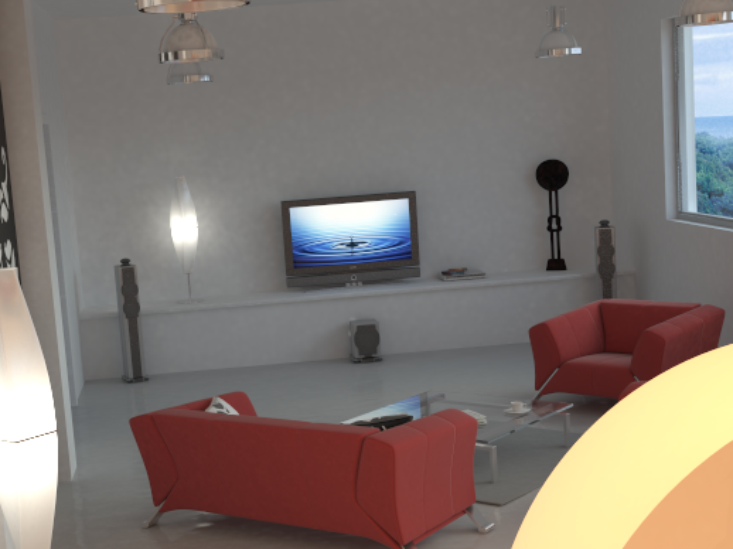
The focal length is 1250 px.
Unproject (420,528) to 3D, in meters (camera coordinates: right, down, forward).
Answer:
(0.28, 1.32, 6.54)

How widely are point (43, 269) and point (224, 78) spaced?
473 cm

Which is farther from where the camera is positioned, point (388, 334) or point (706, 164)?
point (388, 334)

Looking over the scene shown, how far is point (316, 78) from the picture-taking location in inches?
499

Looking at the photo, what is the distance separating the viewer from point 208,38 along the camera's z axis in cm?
701

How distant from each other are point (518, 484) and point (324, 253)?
17.2 ft

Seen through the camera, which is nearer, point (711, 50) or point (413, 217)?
point (711, 50)

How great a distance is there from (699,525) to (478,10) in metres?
10.9

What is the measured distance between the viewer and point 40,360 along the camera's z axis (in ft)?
17.5

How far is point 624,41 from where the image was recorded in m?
12.5

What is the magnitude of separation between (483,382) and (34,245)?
169 inches

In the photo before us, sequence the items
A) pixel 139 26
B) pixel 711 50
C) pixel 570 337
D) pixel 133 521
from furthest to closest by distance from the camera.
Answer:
pixel 139 26, pixel 711 50, pixel 570 337, pixel 133 521

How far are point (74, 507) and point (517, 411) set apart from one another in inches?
117

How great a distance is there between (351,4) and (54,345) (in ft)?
18.7

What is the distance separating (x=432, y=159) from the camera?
12930 mm

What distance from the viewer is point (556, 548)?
268 cm

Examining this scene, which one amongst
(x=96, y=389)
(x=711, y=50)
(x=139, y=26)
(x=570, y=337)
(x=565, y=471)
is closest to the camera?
(x=565, y=471)

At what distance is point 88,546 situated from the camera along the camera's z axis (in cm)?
706

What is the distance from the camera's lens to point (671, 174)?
1174cm

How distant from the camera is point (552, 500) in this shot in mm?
2826

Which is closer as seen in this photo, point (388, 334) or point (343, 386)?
point (343, 386)

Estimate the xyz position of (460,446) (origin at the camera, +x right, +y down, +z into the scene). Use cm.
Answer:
(51, 94, 685)

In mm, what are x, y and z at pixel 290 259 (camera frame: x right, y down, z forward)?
(-764, -148, 12593)
